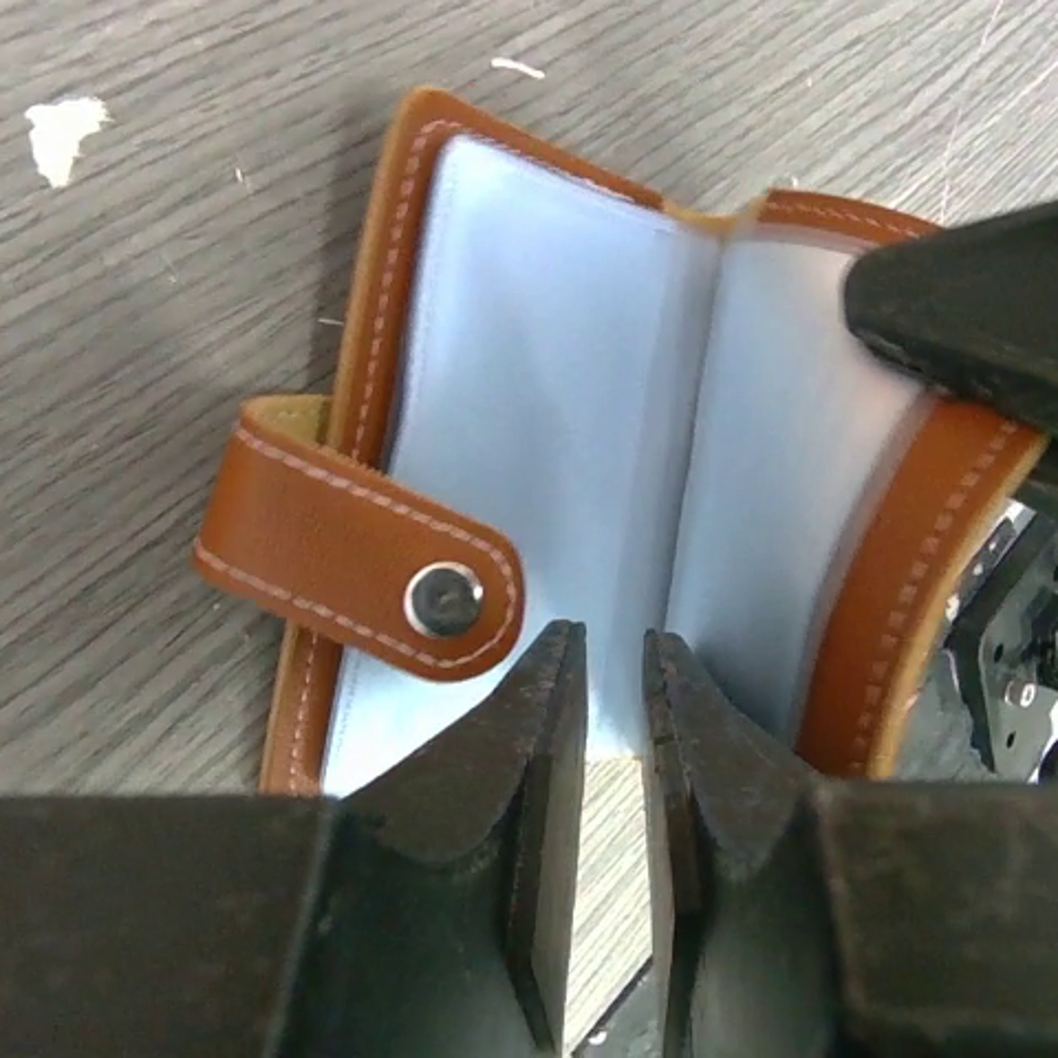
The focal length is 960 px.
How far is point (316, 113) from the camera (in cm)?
12.3
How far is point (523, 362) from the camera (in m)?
0.135
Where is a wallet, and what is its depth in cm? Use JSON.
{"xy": [616, 450], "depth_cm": 14.8}
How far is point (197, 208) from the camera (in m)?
0.116
